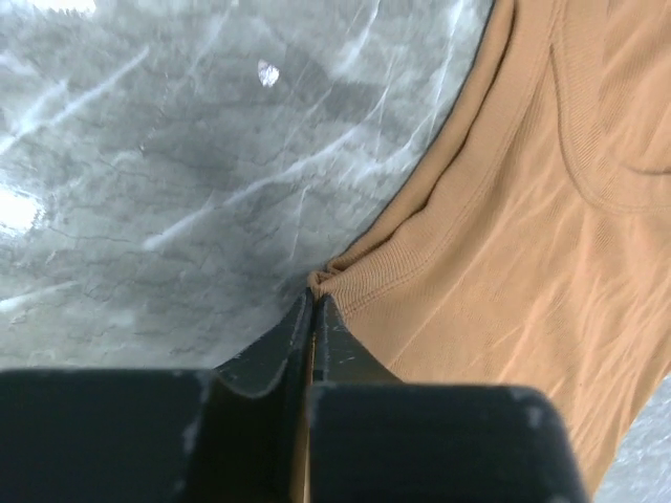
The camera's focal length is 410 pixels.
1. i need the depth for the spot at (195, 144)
Around 12.4 cm
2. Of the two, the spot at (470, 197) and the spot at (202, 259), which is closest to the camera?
The spot at (202, 259)
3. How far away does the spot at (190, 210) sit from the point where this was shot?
Around 13.1 cm
